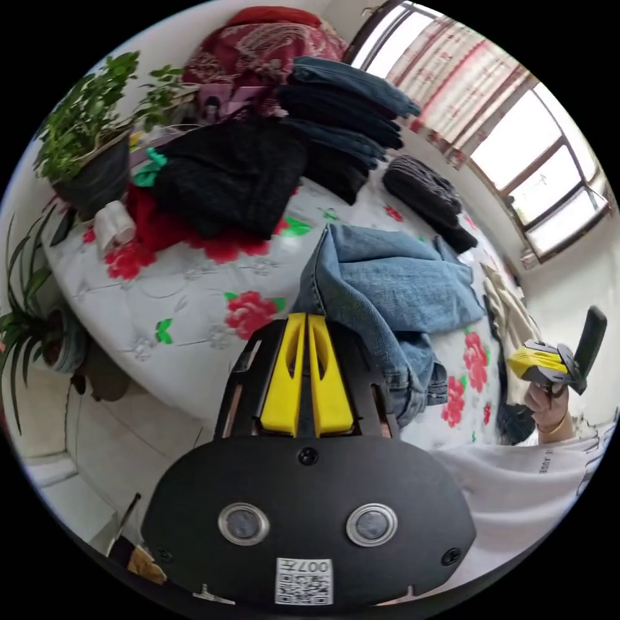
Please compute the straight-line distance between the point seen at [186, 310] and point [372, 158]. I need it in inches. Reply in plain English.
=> The 3D distance between the point seen at [186, 310] and point [372, 158] comes to 22.4 inches.
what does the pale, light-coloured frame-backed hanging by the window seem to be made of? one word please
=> fabric
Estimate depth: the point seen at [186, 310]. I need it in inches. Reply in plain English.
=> Measured from the camera, the point seen at [186, 310] is 8.2 inches away.
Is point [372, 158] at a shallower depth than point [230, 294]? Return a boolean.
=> false
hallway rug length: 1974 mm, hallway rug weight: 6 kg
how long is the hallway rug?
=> the hallway rug is 1974 mm long.
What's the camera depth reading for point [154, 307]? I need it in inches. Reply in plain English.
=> Looking through the camera, point [154, 307] is about 7.6 inches away.
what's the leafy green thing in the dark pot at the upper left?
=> a potted plant
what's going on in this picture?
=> a fisheye view shows a black and yellow gripper over a flower-patterned surface with clothes on it, while a person on the right holds up a similar gripper.
